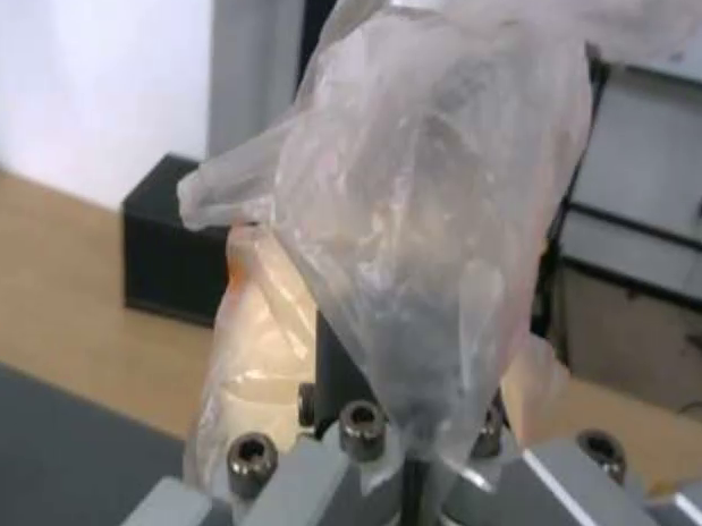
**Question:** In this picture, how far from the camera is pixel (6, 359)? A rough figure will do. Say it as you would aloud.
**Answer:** fifty-one centimetres

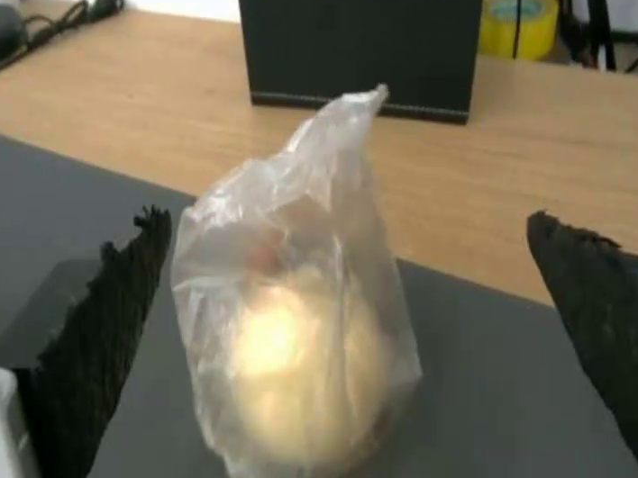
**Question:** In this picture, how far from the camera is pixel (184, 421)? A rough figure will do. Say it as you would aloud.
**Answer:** twenty-four centimetres

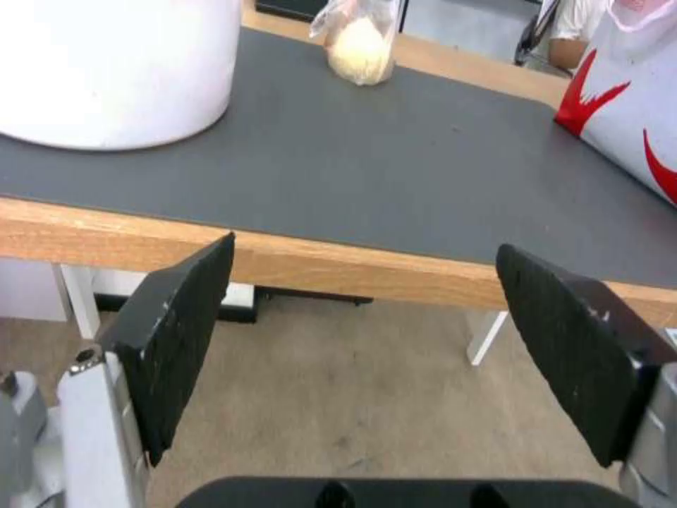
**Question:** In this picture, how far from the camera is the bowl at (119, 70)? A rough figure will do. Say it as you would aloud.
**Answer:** twenty-one centimetres

